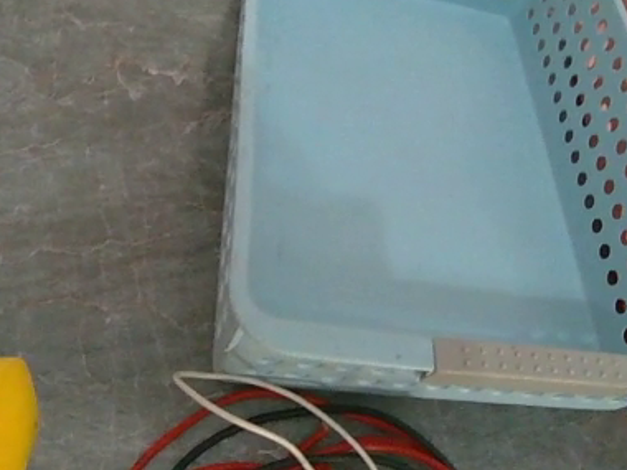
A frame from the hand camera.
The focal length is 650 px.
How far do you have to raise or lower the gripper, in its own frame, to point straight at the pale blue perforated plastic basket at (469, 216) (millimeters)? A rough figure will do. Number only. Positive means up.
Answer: -110
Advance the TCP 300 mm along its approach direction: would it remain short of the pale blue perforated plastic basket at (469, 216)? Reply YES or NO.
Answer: NO
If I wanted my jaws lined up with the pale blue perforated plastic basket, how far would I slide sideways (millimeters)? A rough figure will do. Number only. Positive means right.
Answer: 74
